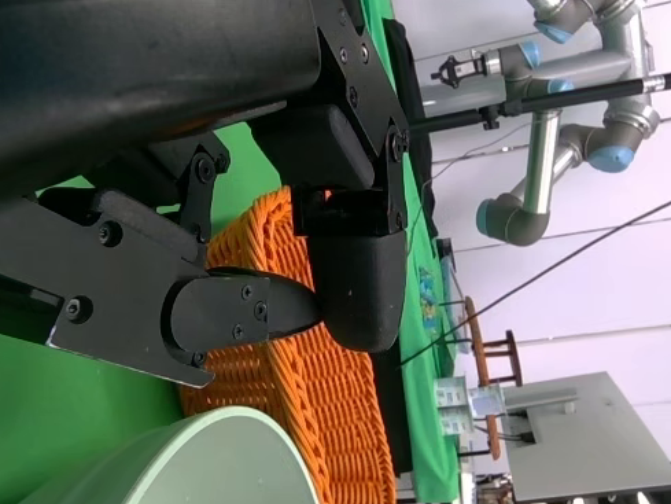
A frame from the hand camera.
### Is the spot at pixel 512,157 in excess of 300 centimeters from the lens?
No

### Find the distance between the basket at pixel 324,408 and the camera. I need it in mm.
460 millimeters

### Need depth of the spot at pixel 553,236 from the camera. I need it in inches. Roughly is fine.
78 inches

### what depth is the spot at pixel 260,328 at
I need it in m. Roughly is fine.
0.14 meters

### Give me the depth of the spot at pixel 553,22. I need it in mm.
1521 millimeters

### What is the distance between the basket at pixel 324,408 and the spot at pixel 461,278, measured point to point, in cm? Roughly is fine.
168 centimeters

